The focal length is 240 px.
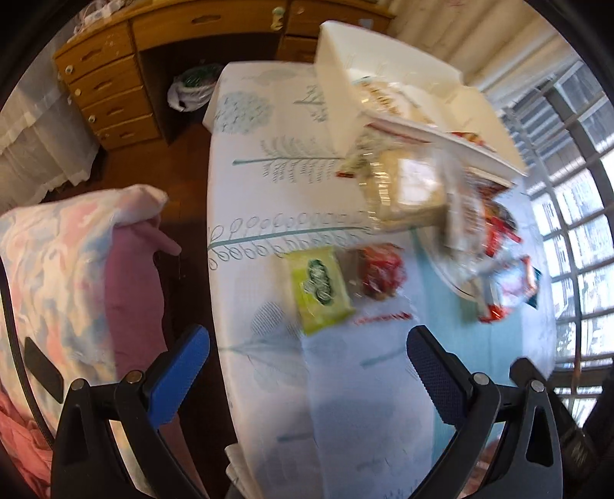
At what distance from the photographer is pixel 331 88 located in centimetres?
22.8

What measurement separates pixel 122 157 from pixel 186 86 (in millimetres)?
468

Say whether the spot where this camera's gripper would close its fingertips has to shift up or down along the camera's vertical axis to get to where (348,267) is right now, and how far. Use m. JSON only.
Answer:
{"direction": "up", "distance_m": 0.028}

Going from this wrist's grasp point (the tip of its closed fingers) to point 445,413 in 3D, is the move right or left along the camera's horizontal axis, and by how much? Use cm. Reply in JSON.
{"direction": "right", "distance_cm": 5.3}

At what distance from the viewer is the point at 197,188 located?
2.876ft

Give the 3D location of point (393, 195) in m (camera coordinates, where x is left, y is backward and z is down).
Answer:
(-0.073, -0.181, -0.054)

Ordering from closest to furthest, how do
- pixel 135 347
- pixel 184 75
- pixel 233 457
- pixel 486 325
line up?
pixel 233 457 < pixel 486 325 < pixel 135 347 < pixel 184 75

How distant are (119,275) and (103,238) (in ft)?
0.237

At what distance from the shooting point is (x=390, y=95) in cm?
25.6

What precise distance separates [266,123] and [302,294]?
20.0cm

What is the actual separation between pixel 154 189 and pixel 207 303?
0.470m

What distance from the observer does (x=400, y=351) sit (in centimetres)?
20.7

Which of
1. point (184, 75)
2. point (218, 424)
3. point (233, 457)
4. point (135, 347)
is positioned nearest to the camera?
point (233, 457)

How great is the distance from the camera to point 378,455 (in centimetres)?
17.5

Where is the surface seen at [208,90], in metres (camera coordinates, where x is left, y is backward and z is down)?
(0.420, -0.771, -0.742)

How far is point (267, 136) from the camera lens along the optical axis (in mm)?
237

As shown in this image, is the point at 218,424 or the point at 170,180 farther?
the point at 170,180

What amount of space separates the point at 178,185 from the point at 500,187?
105.8cm

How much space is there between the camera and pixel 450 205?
17.9cm

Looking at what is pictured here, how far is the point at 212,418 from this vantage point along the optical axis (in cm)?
63.4

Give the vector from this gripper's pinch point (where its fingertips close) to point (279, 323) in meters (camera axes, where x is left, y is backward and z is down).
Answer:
(0.022, -0.063, 0.018)

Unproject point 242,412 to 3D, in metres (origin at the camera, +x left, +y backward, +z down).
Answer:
(0.054, -0.167, 0.131)

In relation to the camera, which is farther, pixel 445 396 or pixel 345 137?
pixel 345 137

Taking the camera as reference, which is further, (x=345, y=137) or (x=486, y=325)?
(x=486, y=325)

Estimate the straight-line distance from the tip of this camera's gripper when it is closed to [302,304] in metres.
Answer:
0.059

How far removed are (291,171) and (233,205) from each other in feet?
0.228

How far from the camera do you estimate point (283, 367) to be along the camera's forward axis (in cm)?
18.4
